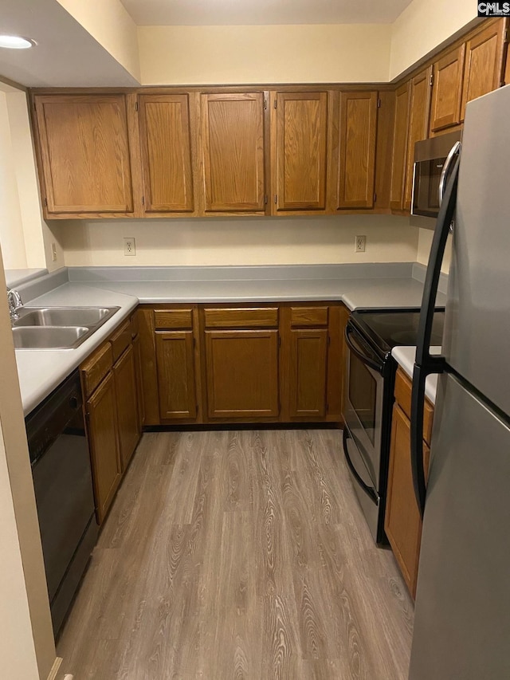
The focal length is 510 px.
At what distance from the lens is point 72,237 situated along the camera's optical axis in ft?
11.1

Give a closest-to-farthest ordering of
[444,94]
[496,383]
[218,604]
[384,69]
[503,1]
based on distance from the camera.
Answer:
[496,383] < [503,1] < [218,604] < [444,94] < [384,69]

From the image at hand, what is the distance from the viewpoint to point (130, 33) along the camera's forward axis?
106 inches

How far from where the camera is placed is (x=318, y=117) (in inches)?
117

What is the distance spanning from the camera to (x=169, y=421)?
3207 mm

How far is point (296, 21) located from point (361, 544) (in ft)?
9.07

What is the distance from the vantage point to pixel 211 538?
225cm

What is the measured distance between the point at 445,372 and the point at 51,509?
1302 millimetres

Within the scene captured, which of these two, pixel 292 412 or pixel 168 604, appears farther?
pixel 292 412

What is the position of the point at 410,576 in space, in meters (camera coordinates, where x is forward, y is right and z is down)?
(1.73, 0.53, 0.81)

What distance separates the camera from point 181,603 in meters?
1.90

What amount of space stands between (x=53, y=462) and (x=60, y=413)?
0.17 m

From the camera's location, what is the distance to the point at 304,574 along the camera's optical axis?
6.65 ft

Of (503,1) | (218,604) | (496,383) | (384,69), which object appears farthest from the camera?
(384,69)

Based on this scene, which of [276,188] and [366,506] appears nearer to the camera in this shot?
[366,506]

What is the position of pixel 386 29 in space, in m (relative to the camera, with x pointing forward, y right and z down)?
(2.93, 0.76, -1.79)

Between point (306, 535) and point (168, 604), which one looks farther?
point (306, 535)

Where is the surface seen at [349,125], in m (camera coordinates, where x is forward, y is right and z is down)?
(2.98, 0.56, -1.26)

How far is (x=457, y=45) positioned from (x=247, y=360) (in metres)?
1.90

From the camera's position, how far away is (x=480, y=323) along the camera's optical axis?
3.13 ft

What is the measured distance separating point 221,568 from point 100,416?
2.68ft

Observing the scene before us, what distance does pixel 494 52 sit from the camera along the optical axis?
175 centimetres

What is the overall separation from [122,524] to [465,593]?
170 centimetres
